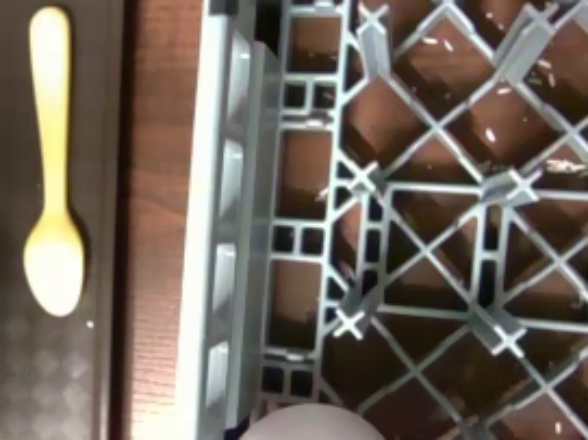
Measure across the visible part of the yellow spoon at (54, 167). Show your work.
Real size ≈ 16.1 cm
Opposite edges: (54, 7), (54, 315)
Size in the image = 315 - 7 = 308 px
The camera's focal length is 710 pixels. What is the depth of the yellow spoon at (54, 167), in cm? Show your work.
Depth = focal length · real size / size in the image = 710 · 16.1 / 308 = 37.1 cm
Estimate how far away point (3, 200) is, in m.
0.385
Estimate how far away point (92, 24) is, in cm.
36.5
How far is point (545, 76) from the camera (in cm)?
30.4
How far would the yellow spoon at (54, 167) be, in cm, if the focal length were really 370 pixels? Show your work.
Depth = focal length · real size / size in the image = 370 · 16.1 / 308 = 19.3 cm
